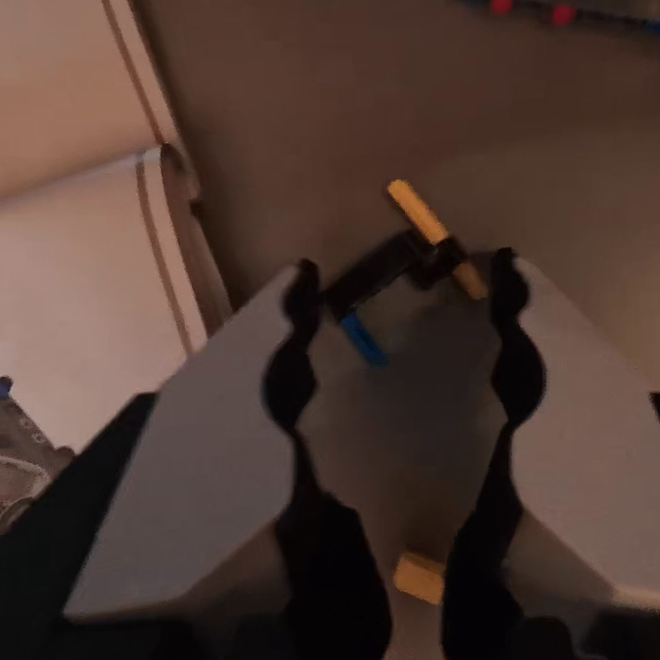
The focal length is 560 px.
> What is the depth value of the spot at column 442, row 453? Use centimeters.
About 15.2 centimeters.
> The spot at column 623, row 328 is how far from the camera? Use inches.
About 5.5 inches.
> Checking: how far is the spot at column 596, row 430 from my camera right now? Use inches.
About 3.2 inches.
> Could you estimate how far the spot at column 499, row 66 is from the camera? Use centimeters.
About 14.7 centimeters.
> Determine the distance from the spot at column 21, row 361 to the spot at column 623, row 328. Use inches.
About 6.4 inches.
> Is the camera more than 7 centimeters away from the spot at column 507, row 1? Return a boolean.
True
